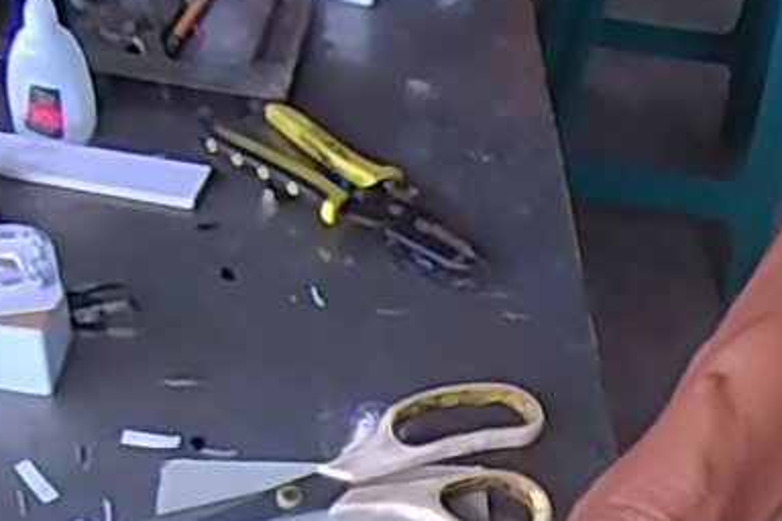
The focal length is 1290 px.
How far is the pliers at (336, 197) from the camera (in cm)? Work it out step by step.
Opposite edges: (208, 124), (472, 278)
True span across the line of sight ≈ 15.9 cm
Span in pixels = √((472 - 208)² + (278 - 124)²) = 306 px
Distance from the camera = focal length · true span / span in pixels = 1290 · 15.9 / 306 = 67.0 cm
